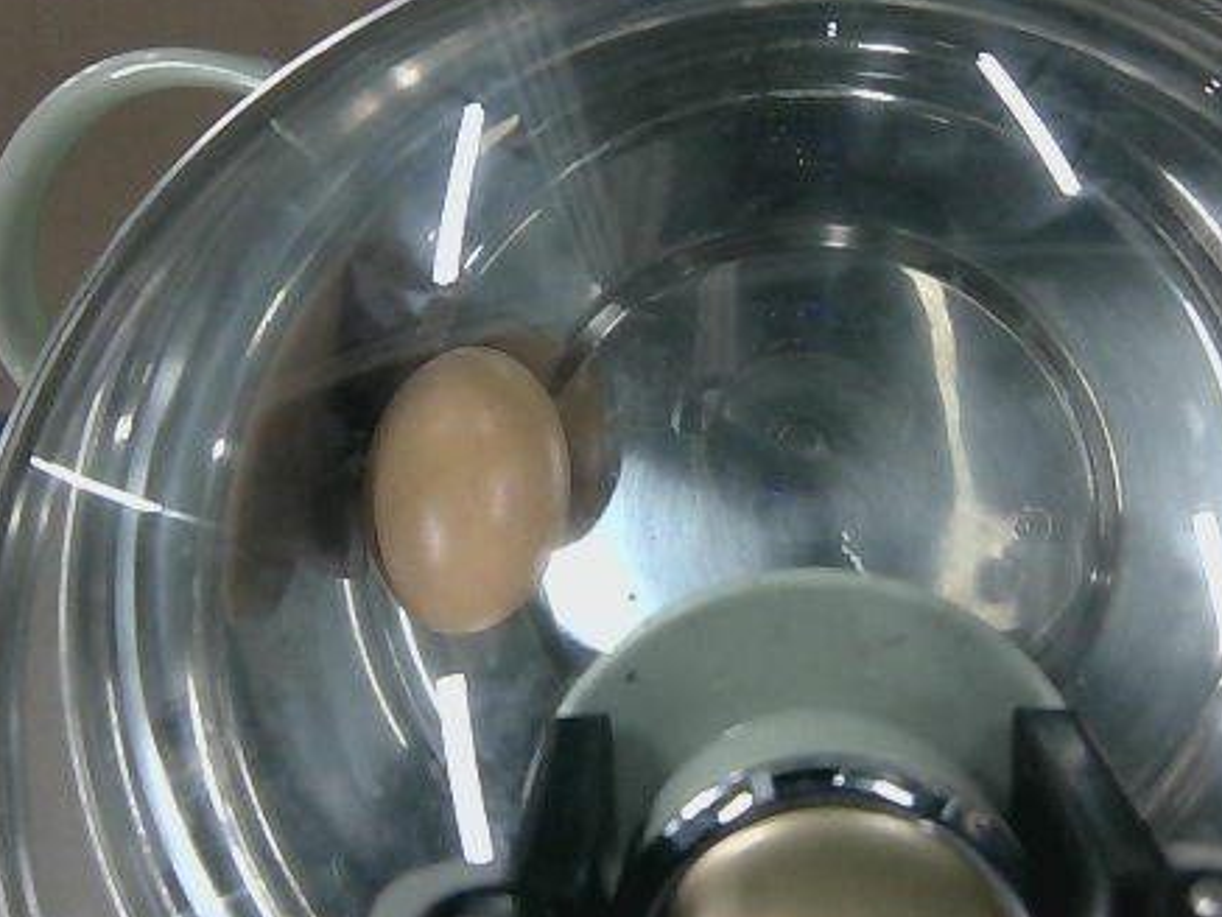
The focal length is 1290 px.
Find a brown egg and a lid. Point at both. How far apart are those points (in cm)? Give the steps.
Brown egg: at (468, 448), depth ≈ 26.1 cm
Lid: at (935, 233), depth ≈ 27.6 cm
Difference across the image ≈ 10.6 cm
Depth difference = 27.6 - 26.1 = 1.5 cm
Straight-line distance = √(difference across the image² + depth difference²) = √(10.6² + 1.5²) = 10.7 cm
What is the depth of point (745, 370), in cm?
29.3
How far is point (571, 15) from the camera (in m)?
0.205
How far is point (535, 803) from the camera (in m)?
0.134
